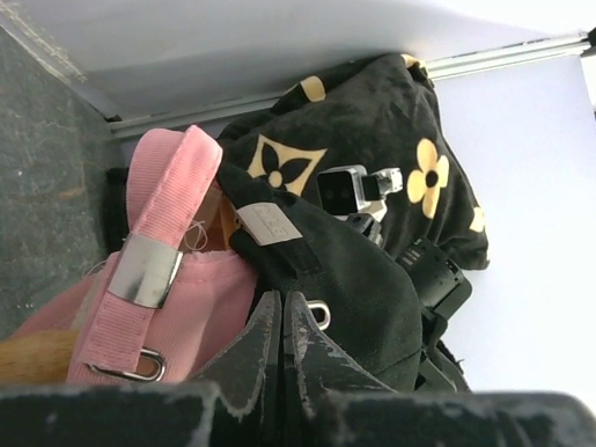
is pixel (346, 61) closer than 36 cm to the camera no
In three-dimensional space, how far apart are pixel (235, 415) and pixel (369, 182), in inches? 14.5 in
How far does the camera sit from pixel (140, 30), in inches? 22.0 in
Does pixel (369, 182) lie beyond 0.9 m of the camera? no
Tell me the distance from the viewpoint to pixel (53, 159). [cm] 51.8 cm
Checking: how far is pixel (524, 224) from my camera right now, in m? 0.882 m
